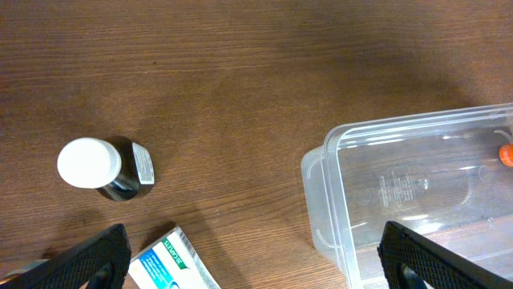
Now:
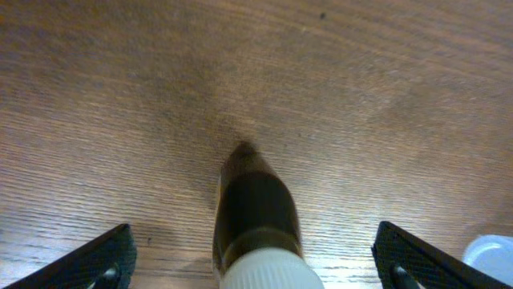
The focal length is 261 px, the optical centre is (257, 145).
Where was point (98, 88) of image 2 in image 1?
[35, 137]
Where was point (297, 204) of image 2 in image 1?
[175, 169]
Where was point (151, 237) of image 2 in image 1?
[85, 218]
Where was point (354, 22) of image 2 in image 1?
[173, 60]
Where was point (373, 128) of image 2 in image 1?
[206, 110]
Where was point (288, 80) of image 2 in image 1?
[145, 100]
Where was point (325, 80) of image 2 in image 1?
[167, 94]
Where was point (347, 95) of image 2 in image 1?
[183, 98]
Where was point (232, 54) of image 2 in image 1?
[108, 97]
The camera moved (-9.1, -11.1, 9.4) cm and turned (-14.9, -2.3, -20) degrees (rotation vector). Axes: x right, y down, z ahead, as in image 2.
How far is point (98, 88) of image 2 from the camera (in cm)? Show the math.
Same point in image 1: (35, 137)
Lens distortion: small
Corrected for the turn = (35, 137) rotated by (14.9, 2.3, 20) degrees = (64, -10)
Parallax in y = -10 - 88 = -98 px
Pixels from centre = -10 - 145 = -155 px
Depth = (focal length · move down - pixels from centre · move ahead) / parallax = (261 · (-11.1) - (-155) · 9.4) / (-98) = (-2897.1 - (-1457)) / (-98) = -1440.1 / (-98) = 14.7 cm
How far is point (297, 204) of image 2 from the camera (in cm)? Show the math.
Same point in image 1: (175, 169)
Lens distortion: small
Corrected for the turn = (175, 169) rotated by (14.9, 2.3, 20) degrees = (193, 74)
Parallax in y = 74 - 204 = -130 px
Pixels from centre = 74 - 145 = -71 px
Depth = (focal length · move down - pixels from centre · move ahead) / parallax = (261 · (-11.1) - (-71) · 9.4) / (-130) = (-2897.1 - (-667.4)) / (-130) = -2229.7 / (-130) = 17.2 cm
